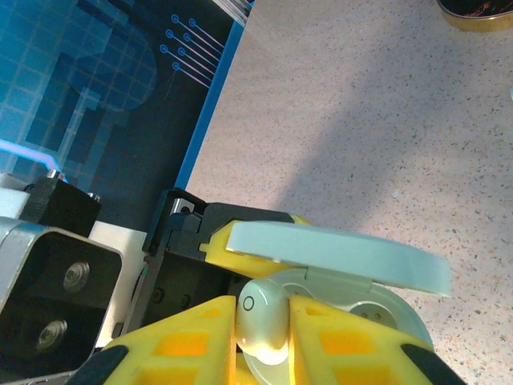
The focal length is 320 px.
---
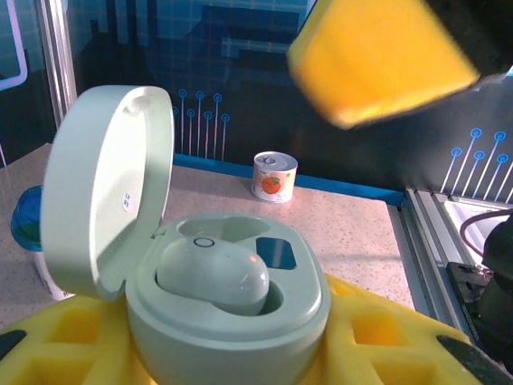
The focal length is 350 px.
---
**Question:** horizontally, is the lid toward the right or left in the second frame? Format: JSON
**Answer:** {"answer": "left"}

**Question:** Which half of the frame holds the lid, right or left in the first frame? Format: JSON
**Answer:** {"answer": "right"}

